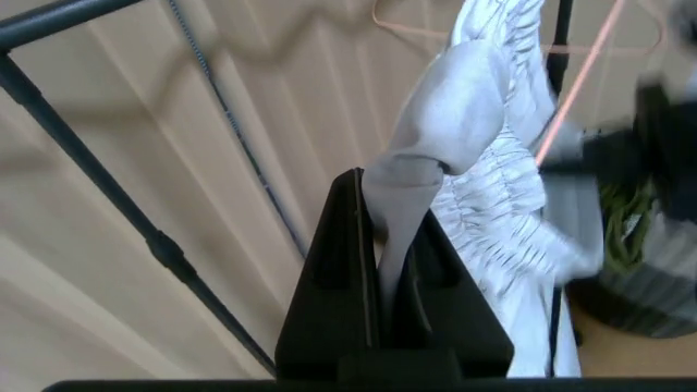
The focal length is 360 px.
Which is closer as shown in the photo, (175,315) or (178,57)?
(178,57)

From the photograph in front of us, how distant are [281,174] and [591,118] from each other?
38.77 inches

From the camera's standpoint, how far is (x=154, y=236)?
48.9 centimetres

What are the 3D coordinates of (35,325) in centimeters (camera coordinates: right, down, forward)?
(-63.0, 27.0, 71.5)

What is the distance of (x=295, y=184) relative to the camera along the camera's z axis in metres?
0.77

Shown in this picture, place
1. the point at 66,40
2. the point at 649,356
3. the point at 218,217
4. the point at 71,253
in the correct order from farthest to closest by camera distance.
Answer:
the point at 649,356 → the point at 218,217 → the point at 71,253 → the point at 66,40

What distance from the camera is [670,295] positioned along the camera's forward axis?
848mm

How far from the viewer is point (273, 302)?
1.00 metres

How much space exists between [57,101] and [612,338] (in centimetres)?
142.5

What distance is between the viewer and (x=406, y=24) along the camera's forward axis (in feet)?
2.24

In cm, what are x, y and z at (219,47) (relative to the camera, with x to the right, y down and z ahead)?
(-19.8, -22.9, 55.6)

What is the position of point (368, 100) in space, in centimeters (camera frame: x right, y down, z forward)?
(5.0, -20.4, 78.2)

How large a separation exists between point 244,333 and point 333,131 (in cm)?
44.3

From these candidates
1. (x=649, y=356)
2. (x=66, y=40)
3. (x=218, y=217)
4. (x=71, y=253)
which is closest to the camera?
(x=66, y=40)

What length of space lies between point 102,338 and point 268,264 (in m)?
0.39

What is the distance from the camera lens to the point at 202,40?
1.785 ft

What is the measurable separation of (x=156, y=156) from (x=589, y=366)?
1.24 metres

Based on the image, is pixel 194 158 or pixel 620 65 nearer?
pixel 194 158

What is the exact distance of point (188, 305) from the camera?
868 millimetres

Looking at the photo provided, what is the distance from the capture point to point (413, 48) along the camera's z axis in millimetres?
716

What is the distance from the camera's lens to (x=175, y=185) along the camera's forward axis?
0.70 m

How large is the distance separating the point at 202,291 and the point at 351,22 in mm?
550
